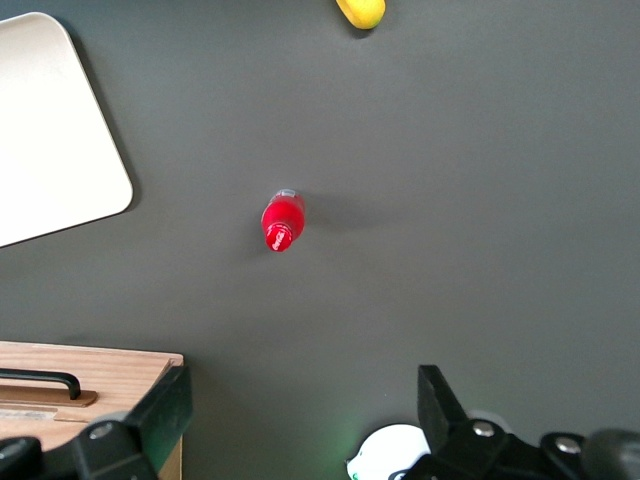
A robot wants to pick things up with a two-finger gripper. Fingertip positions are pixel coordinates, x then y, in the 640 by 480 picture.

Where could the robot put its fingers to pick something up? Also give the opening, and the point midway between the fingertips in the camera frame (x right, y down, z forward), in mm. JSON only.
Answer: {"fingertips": [[265, 201], [299, 255]], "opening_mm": 75, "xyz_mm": [-48, -13, 447]}

